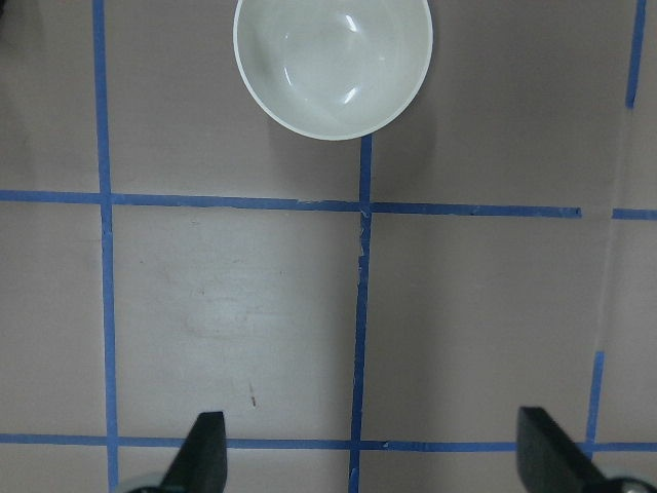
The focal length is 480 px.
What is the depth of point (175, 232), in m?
0.445
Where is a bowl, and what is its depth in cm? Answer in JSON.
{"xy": [334, 69], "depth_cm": 42.7}
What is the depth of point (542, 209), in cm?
45.2
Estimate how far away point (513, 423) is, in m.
0.483
